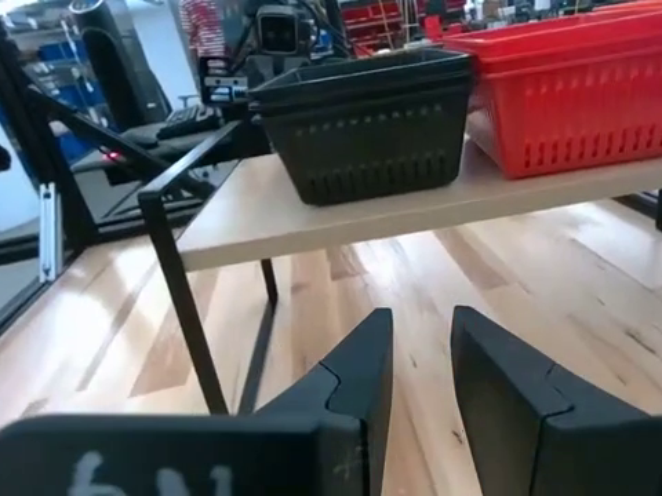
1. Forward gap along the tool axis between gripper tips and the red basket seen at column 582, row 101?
14.3 centimetres
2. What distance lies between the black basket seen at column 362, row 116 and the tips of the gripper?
14.2 centimetres
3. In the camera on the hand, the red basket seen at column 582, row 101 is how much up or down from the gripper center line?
4.8 centimetres up
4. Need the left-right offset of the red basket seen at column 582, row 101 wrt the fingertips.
9.5 centimetres to the right
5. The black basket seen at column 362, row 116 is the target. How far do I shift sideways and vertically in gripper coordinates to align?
1.8 centimetres to the left, 4.0 centimetres up
